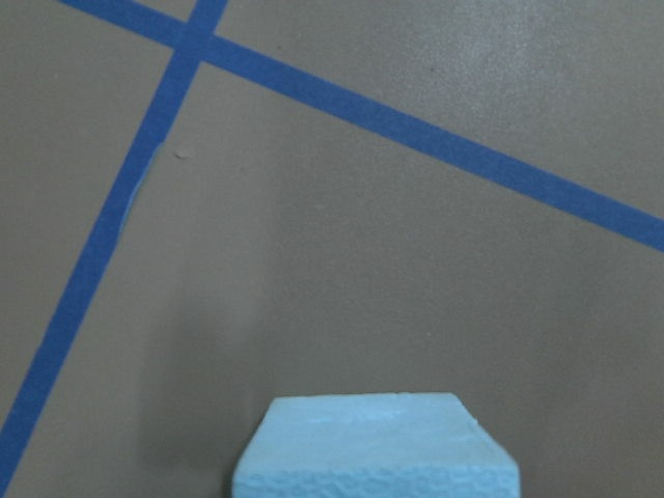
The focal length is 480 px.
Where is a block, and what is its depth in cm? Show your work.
Position in the image: (402, 445)
Edges: (248, 445), (498, 445)
Size in the image = 498 - 248 = 250 px
Actual size ~ 5.7 cm
Depth = focal length * actual size / size in the image = 480 * 5.7 / 250 = 10.9 cm
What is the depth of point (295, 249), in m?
0.161
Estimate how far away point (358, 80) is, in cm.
16.3
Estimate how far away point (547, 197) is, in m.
0.161
